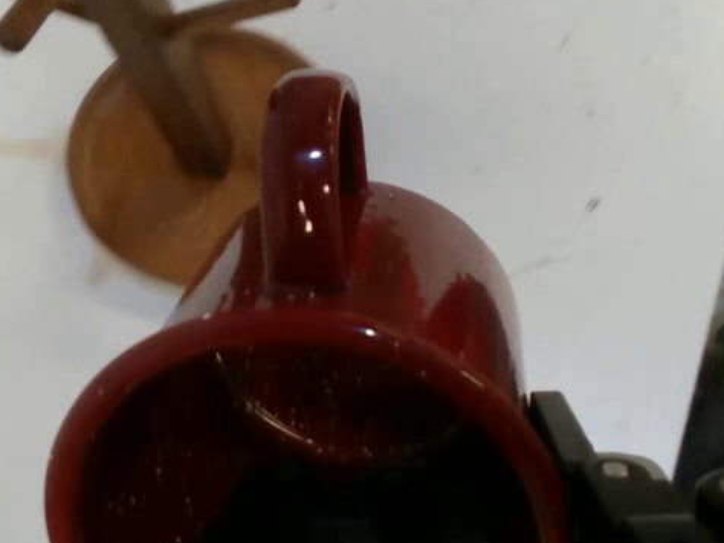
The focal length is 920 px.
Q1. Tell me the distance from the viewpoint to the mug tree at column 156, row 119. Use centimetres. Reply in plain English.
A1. That's 42.2 centimeters.

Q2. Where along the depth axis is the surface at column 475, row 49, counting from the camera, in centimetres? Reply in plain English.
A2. It's 51.7 centimeters away.

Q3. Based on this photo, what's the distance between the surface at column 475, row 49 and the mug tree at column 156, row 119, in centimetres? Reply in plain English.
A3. It's about 19.1 centimeters.

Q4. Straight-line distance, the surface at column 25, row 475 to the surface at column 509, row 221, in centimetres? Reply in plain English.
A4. About 27.6 centimeters, straight-line.

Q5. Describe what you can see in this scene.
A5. A shiny dark red mug is close to the camera, with its open rim facing the viewer and its handle pointing up. Behind it is a wooden stand with a round base and pegs, on a white surface with some scuff marks. Black gripper parts show at the lower right.

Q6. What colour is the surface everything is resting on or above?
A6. White, with a few dark marks

